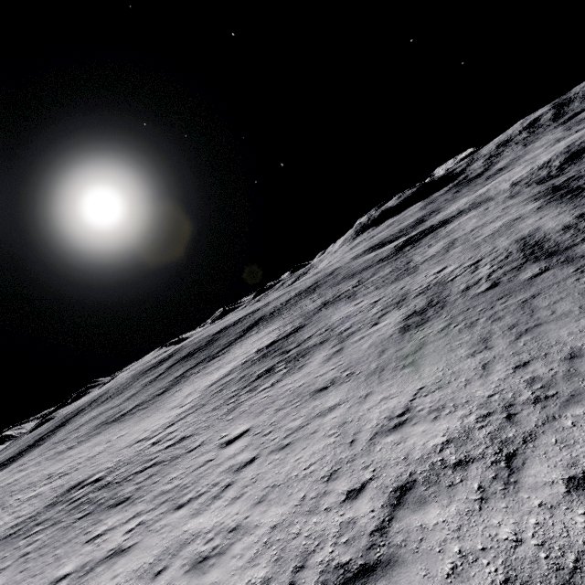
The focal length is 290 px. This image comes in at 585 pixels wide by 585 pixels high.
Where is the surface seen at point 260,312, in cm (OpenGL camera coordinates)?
(-665, -415, -6172)

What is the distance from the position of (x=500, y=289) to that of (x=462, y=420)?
32.6 feet

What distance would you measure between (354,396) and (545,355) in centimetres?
630

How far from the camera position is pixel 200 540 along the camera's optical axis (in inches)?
304

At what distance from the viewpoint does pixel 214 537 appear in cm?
757

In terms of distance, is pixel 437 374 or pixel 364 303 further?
pixel 364 303

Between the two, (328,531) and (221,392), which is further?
(221,392)

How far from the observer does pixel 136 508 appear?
1146cm

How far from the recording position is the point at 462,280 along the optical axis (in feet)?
61.7

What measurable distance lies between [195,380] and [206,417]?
1768cm

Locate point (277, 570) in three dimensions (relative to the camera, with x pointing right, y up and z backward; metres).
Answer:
(-0.29, -5.44, -5.71)

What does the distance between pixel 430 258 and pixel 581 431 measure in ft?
85.4

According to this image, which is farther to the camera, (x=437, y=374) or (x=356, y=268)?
(x=356, y=268)

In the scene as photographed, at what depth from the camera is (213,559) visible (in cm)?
681

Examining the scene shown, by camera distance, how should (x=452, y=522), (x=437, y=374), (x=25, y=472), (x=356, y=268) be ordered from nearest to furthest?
(x=452, y=522) → (x=437, y=374) → (x=25, y=472) → (x=356, y=268)

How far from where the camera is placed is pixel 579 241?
48.7 feet

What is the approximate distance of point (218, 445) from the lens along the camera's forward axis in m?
13.7

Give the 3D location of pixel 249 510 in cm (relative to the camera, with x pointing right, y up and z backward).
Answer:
(-116, -596, -800)

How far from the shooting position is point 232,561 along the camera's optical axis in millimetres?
6480

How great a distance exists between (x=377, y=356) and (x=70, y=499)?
19152 millimetres

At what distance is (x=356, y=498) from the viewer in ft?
21.7

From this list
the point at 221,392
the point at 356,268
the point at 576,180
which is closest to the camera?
the point at 221,392

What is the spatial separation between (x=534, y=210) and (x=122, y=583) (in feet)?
110
